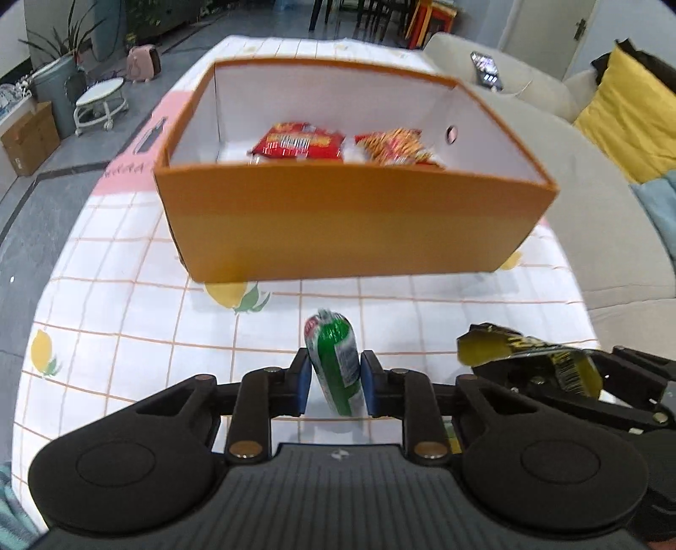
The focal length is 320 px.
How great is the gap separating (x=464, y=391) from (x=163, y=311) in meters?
0.22

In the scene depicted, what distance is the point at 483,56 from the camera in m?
0.72

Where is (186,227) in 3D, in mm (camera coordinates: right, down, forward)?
(-99, -36, 185)

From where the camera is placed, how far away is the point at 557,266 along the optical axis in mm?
322

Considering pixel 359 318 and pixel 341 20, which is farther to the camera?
pixel 341 20

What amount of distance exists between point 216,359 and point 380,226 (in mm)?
150

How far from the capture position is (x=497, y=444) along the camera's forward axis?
56 mm

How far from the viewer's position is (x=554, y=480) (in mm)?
41

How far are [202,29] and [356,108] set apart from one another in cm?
336.7

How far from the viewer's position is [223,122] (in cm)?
32.2

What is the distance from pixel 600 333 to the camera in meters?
0.30

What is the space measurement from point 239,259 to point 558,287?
33.5 cm

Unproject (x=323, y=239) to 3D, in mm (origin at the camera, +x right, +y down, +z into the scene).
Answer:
(-12, -30, 217)

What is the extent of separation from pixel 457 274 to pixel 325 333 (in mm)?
200

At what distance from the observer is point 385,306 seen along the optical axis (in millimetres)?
257

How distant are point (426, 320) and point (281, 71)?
295 millimetres

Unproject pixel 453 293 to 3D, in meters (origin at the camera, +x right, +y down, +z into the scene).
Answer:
(0.103, 0.009, 0.274)

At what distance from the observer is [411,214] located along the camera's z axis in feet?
0.68

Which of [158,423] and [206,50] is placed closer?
[158,423]

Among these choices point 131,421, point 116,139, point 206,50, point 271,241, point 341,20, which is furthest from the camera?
point 341,20

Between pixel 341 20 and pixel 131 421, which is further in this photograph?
pixel 341 20

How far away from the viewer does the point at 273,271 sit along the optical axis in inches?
9.43

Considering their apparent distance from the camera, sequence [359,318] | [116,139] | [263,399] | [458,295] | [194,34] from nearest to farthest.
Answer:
[263,399] → [359,318] → [458,295] → [116,139] → [194,34]
